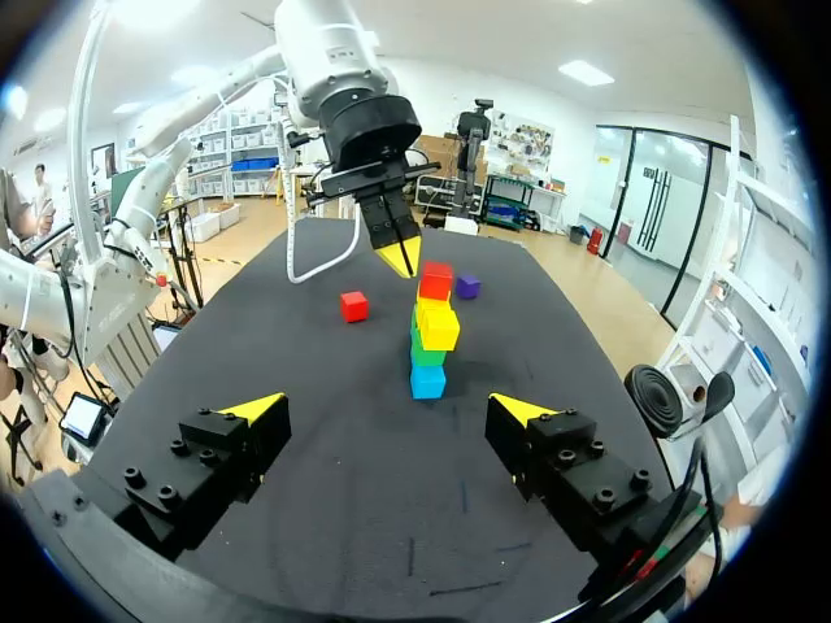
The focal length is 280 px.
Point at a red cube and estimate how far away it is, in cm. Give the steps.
Location: (436, 275)
Edge pixels: (433, 298), (439, 263)
Apparent span = √((439 − 433)² + (298 − 263)²) = 36 px
True span ≈ 3.7 cm
Distance = focal length × true span ÷ apparent span = 280 × 3.7 ÷ 36 = 28.8 cm
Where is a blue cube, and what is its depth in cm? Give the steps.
Location: (429, 382)
Edge pixels: (410, 382), (444, 382)
Apparent span = 444 − 410 = 34 px
True span ≈ 3.5 cm
Distance = focal length × true span ÷ apparent span = 280 × 3.5 ÷ 34 = 28.8 cm
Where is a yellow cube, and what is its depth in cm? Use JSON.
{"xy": [439, 330], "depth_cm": 25.3}
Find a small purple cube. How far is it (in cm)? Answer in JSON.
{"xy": [469, 286], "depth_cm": 46.0}
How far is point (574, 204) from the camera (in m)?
4.086
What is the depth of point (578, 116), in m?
3.196
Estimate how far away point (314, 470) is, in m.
0.198
